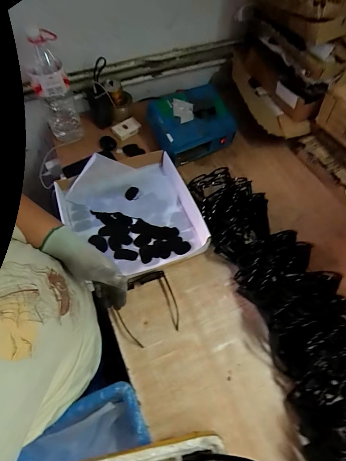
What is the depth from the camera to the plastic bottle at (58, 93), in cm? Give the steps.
Edge pixels: (34, 27), (67, 143)
True size across the line of sight: about 34.9 cm
Size in pixels = sqrt((67 - 34)^2 + (143 - 27)^2) = 121 px
Focal length: about 280 px
Distance = focal length * true size / size in pixels = 280 * 34.9 / 121 = 80.8 cm
